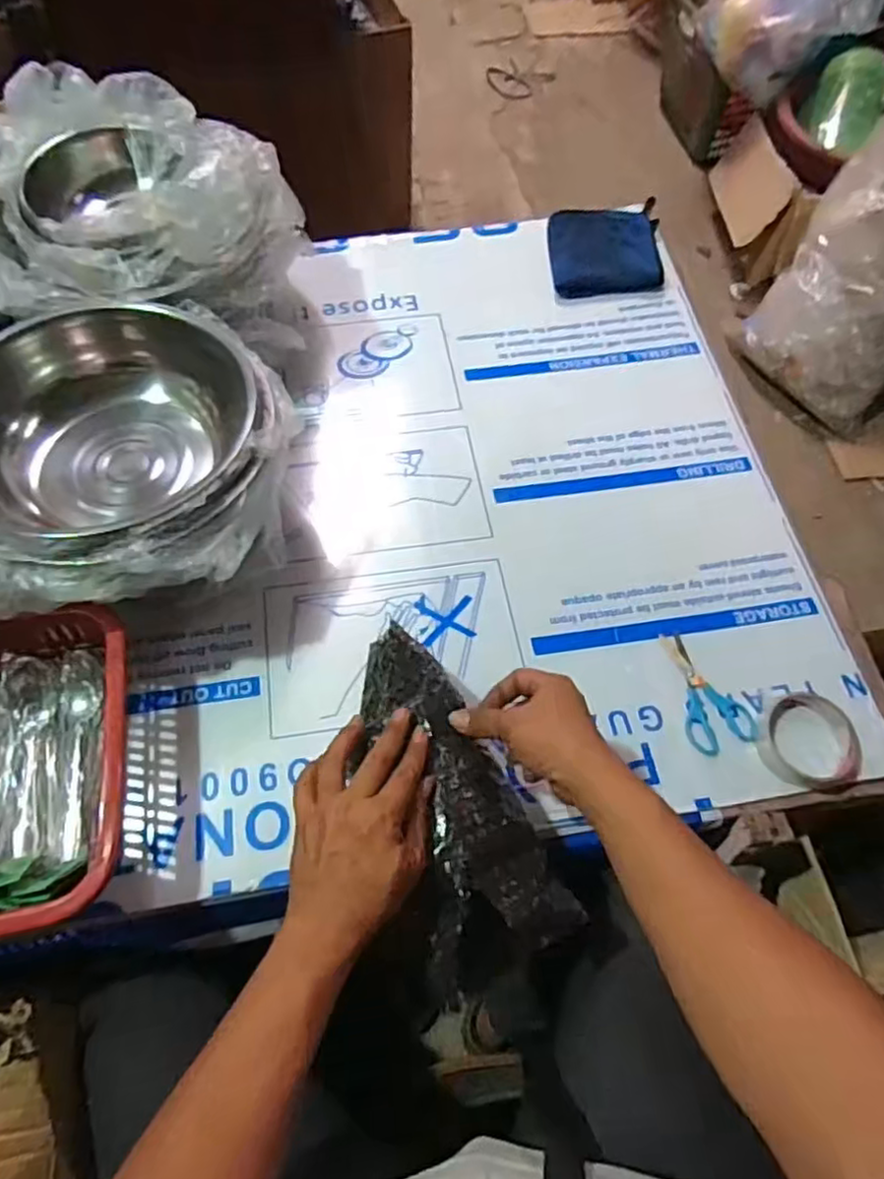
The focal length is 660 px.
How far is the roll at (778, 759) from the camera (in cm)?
61.0
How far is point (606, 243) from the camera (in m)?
0.87
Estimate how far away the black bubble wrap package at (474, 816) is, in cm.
51.0
